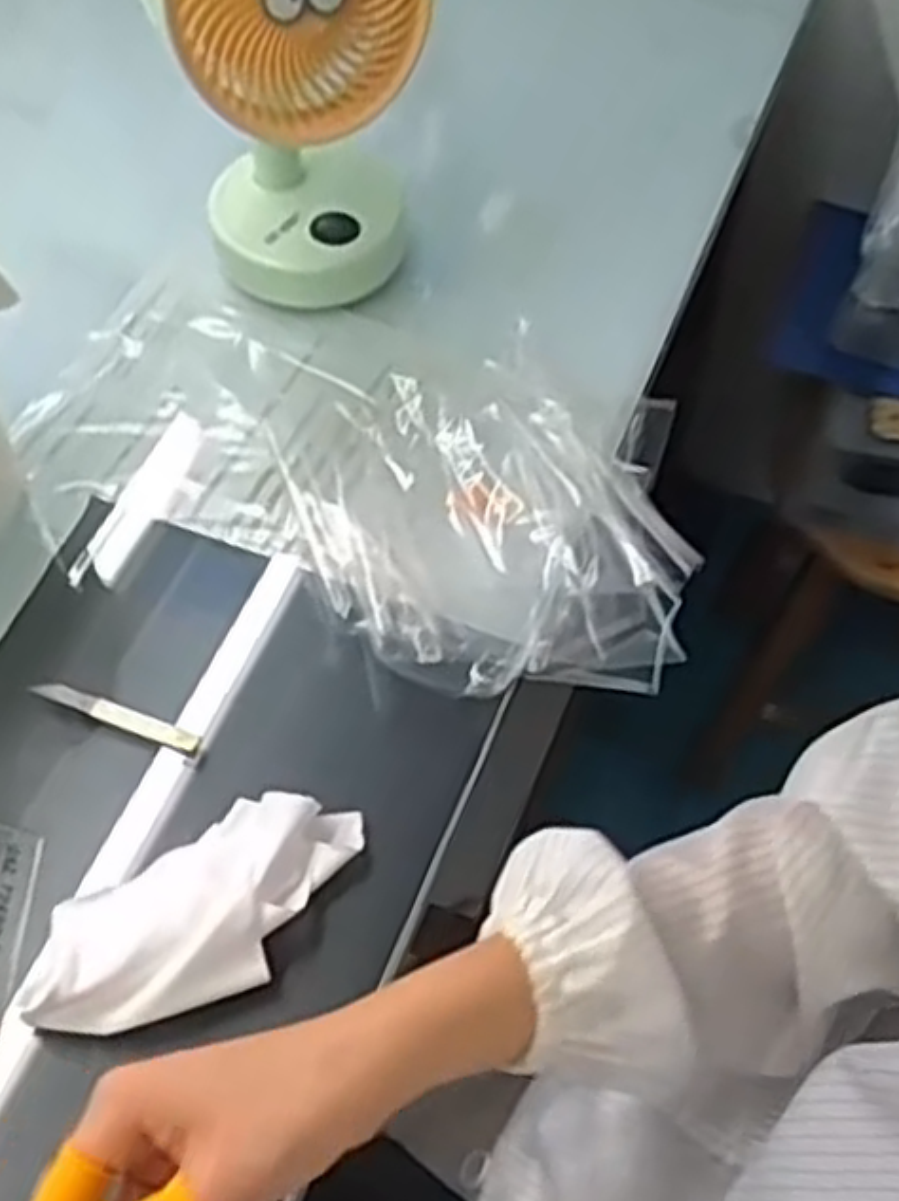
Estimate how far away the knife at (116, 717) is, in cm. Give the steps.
Edge pixels: (32, 685), (203, 752)
Physical size across the line of sight ≈ 8.5 cm
Apparent size = √((203 − 32)² + (752 − 685)²) = 184 px
Focal length ≈ 1220 px
Depth = focal length × physical size ÷ apparent size = 1220 × 8.5 ÷ 184 = 56.4 cm
